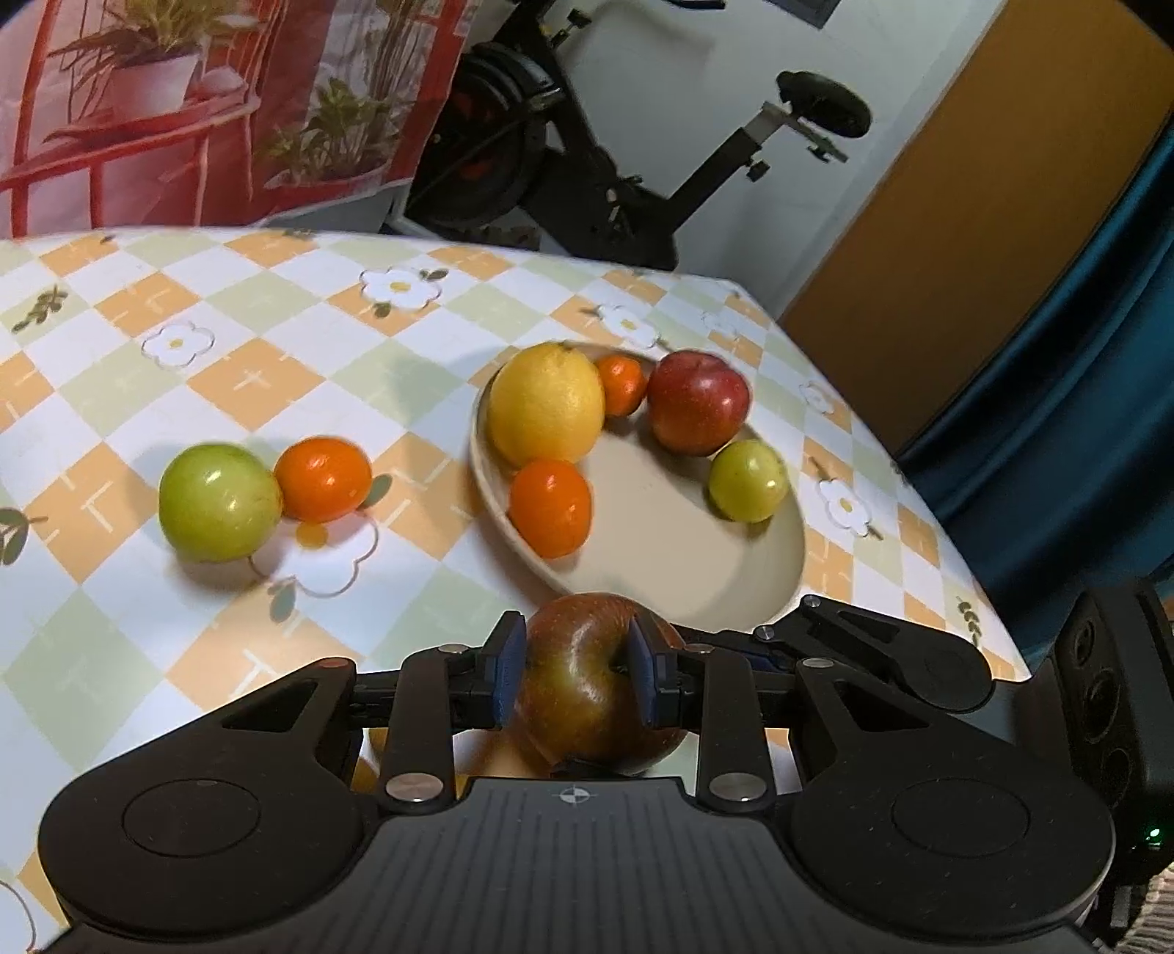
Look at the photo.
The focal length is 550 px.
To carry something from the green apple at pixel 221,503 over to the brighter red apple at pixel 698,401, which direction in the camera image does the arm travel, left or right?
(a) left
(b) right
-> b
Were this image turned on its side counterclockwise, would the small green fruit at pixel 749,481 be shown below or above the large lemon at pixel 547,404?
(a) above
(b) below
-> a
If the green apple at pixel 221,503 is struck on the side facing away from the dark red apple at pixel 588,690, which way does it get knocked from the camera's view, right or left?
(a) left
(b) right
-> b
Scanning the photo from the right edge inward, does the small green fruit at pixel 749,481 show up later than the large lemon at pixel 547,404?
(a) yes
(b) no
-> b
